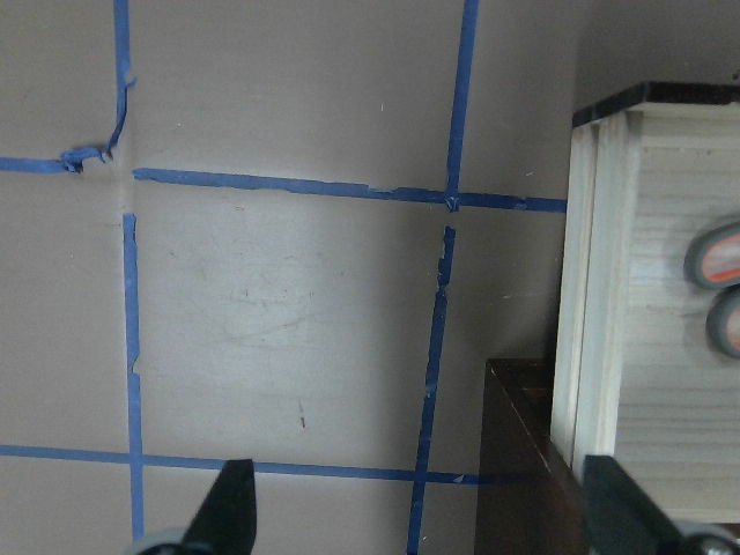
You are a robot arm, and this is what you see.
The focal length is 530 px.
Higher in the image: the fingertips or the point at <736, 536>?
The fingertips
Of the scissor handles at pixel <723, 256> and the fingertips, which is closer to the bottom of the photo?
The fingertips
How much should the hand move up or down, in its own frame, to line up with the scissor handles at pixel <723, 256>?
Up 5.6 cm
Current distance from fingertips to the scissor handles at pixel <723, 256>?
Approx. 23.9 cm
